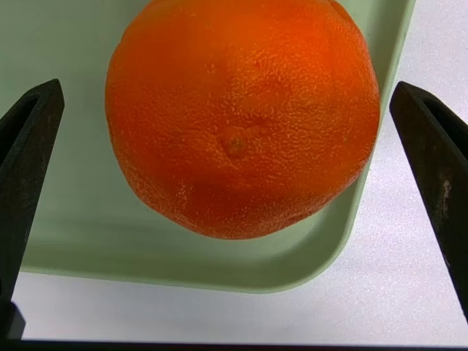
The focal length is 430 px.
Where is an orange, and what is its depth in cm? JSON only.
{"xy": [241, 105], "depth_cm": 9.0}
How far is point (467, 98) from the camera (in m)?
0.166
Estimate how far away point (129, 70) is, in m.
0.099
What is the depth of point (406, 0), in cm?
14.6
